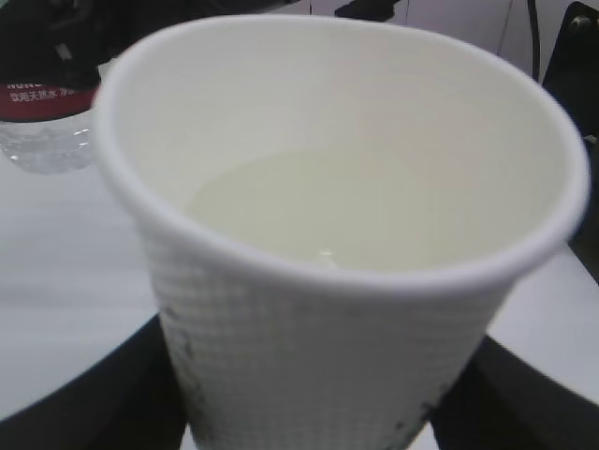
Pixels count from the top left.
estimated depth of the spot at (419,45) ... 107 millimetres
the spot at (512,339) / the spot at (36,419) distance ... 303 millimetres
estimated depth of the spot at (512,339) ... 306 millimetres
the spot at (272,391) range from camera ... 72 millimetres
camera-to-spot at (142,424) distance ... 83 millimetres
the spot at (295,355)/the spot at (404,208) closer to camera ... the spot at (295,355)
est. distance the spot at (419,45) to the spot at (142,424) ... 97 millimetres
depth of the spot at (36,419) ... 68 millimetres
